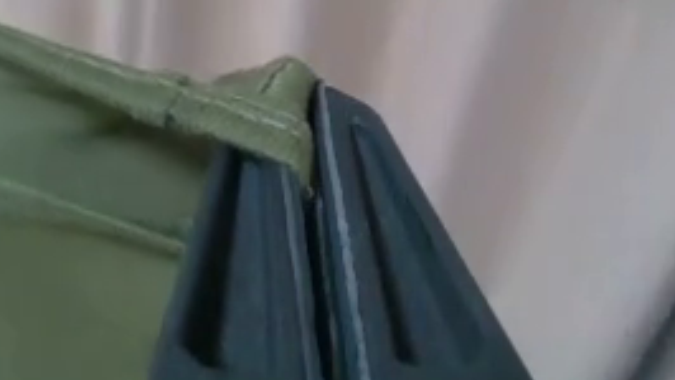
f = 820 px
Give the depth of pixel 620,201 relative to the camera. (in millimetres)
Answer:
808 millimeters from the camera.
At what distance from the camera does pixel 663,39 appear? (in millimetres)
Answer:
The depth is 706 millimeters.
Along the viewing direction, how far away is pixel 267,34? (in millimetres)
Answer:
857 millimeters.
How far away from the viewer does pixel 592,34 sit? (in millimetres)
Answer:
Looks like 726 millimeters.
